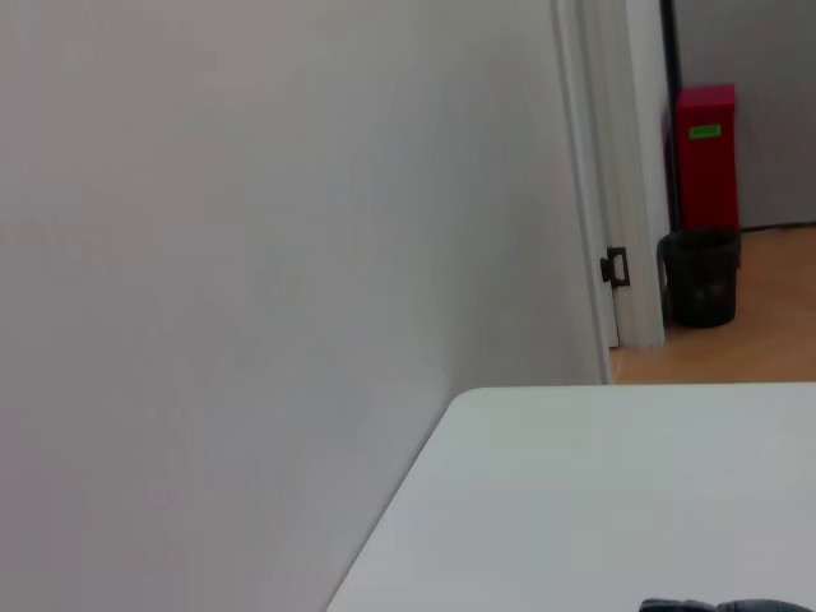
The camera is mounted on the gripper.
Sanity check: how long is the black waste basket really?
Approximately 0.30 m

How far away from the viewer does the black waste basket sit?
Approximately 2.35 m

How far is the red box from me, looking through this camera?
Approximately 2.64 m

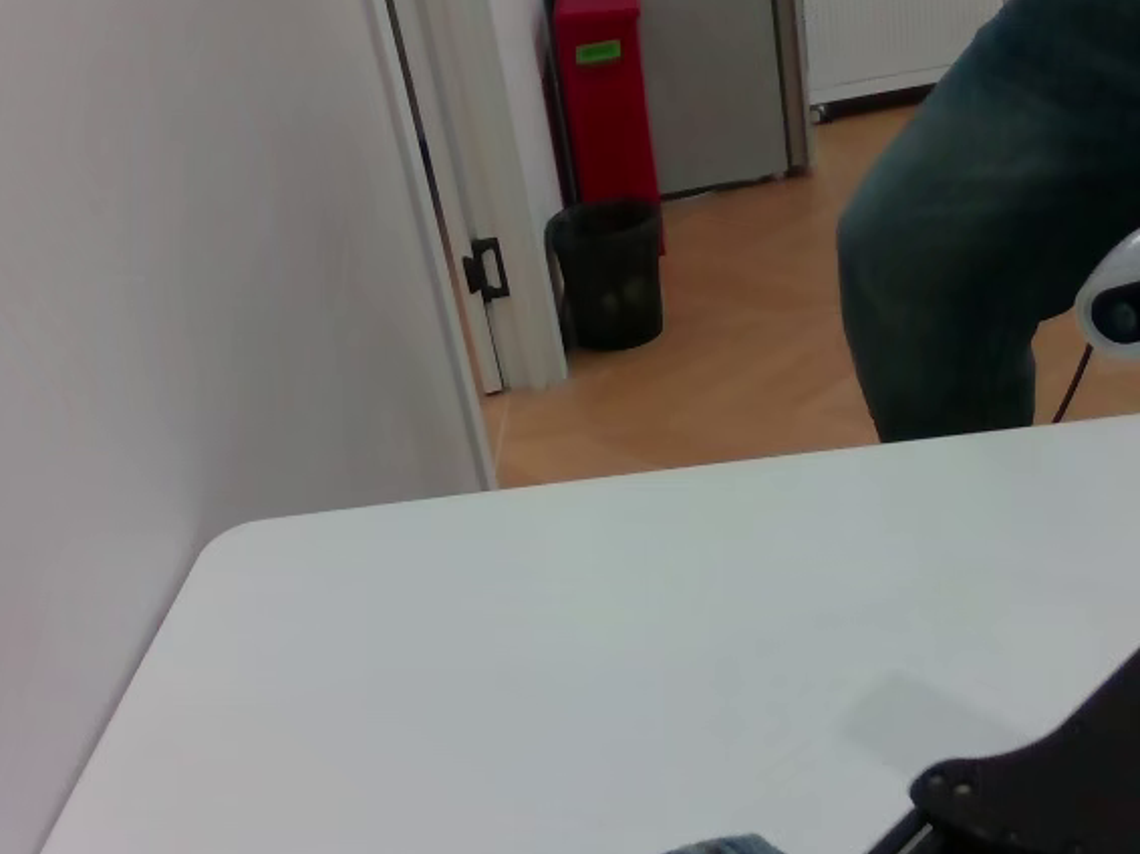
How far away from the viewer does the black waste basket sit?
Approximately 2.43 m

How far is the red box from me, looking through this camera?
Approximately 2.68 m

